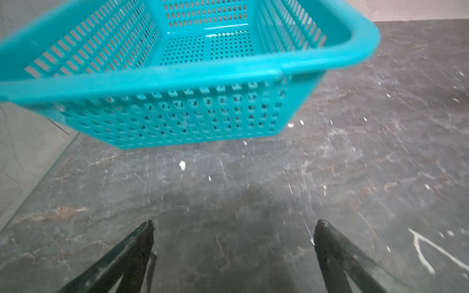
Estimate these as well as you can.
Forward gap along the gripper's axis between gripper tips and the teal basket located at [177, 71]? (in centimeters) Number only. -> 2.9
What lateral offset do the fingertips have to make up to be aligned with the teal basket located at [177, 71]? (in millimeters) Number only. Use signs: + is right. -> -29
